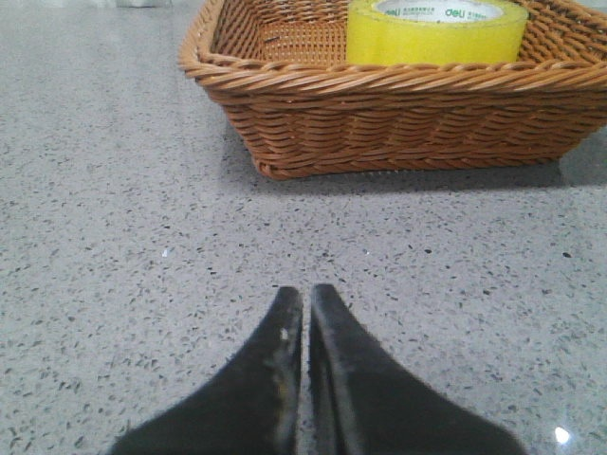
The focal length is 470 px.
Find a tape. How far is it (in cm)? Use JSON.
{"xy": [439, 32], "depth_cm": 25.6}
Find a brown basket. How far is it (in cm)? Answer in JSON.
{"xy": [310, 114], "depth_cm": 20.4}
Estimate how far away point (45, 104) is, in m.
0.33
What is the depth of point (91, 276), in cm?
18.8
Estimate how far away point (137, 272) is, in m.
0.19
